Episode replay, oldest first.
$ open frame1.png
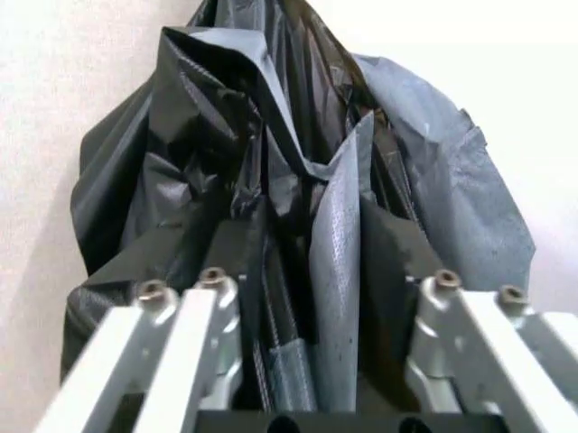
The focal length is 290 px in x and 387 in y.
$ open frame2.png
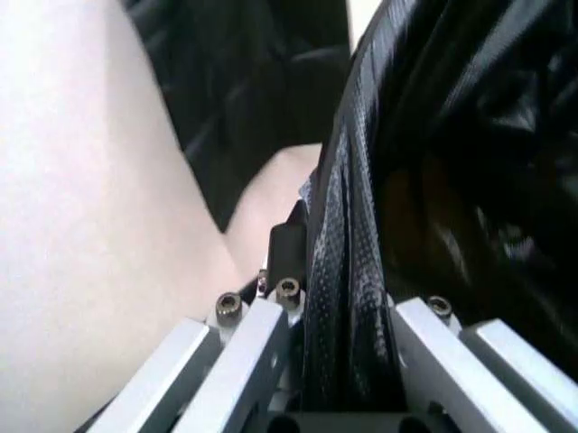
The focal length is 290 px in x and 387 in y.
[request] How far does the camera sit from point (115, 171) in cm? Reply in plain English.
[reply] The camera is 38.6 centimetres from point (115, 171).
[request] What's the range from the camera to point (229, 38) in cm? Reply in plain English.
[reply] The depth is 38.4 centimetres.
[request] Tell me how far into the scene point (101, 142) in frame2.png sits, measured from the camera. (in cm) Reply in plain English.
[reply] About 36.6 centimetres from the camera.
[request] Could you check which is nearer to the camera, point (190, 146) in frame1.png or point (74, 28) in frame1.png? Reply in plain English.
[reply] Point (190, 146) in frame1.png is nearer.
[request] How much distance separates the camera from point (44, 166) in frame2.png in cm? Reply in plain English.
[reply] 34.2 centimetres.
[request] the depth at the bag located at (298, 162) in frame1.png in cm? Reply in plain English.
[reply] I'd say 14.9 centimetres.
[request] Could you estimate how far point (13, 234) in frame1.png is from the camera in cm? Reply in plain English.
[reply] Roughly 22.4 centimetres.
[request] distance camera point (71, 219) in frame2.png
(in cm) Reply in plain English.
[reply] It's roughly 37.6 centimetres from the lens.
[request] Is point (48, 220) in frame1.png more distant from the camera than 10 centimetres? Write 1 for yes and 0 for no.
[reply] 1
